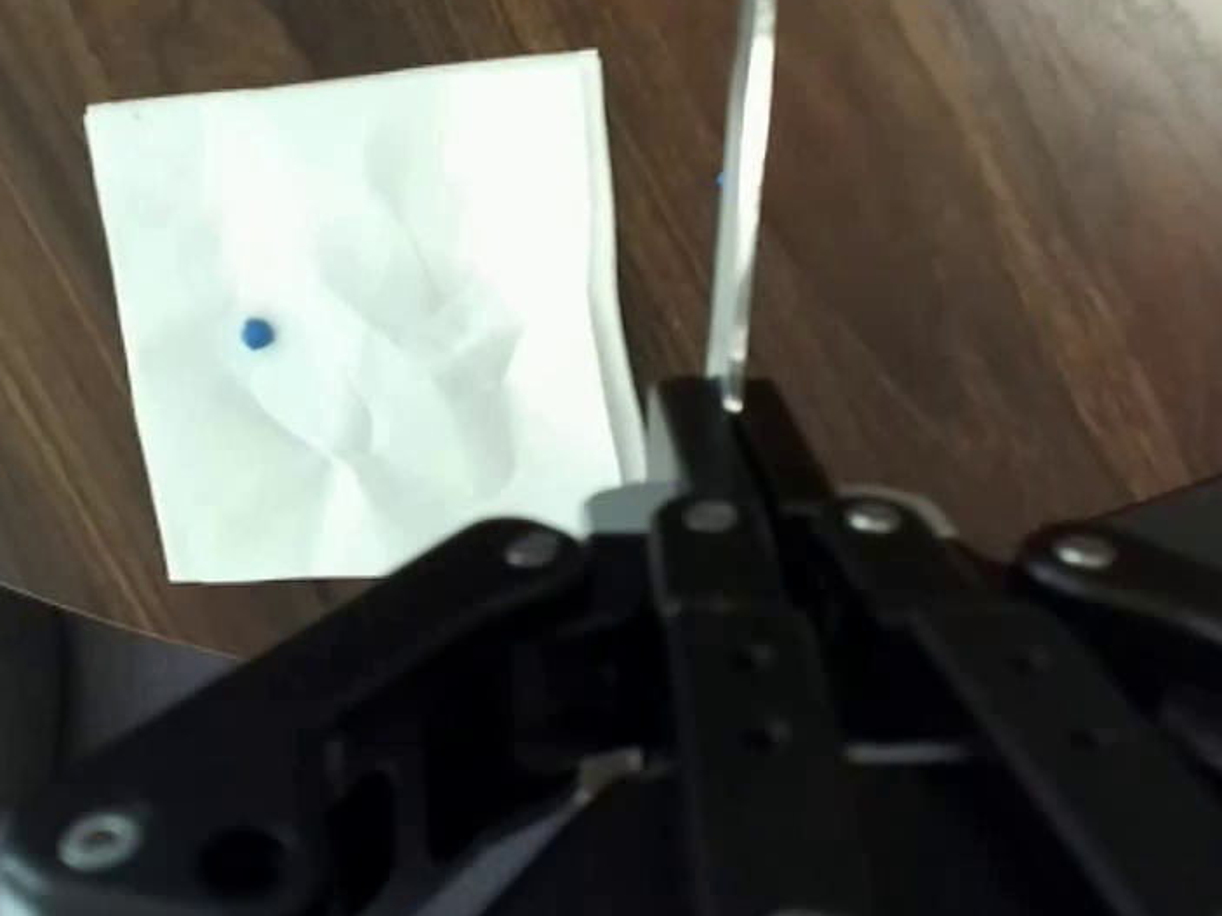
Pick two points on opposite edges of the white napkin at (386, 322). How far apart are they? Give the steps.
Physical span ≈ 12.0 cm
Endpoints: (127, 352), (616, 297)
Span in the image = √((616 - 127)² + (352 - 297)²) = 492 px
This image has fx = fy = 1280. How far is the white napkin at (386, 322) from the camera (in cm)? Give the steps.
Depth = focal length · physical span / span in the image = 1280 · 12.0 / 492 = 31.2 cm
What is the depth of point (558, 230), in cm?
28.5
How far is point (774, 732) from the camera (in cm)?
9.0
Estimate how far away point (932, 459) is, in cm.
28.8
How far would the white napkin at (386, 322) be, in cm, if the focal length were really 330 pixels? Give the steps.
Depth = focal length · physical span / span in the image = 330 · 12.0 / 492 = 8.0 cm
